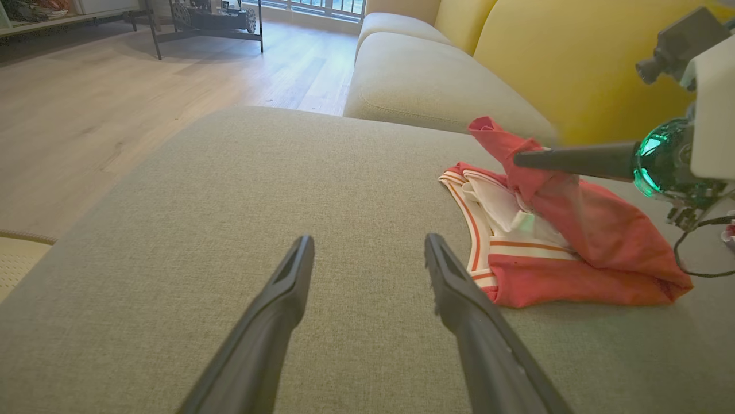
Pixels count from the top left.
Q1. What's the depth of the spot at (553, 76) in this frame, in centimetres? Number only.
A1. 82.3

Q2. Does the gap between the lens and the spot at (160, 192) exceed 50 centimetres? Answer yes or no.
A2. No

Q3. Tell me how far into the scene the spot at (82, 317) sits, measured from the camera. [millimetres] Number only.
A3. 178

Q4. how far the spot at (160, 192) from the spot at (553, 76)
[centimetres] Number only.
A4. 102.2

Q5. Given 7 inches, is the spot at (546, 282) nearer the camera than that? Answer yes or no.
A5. No

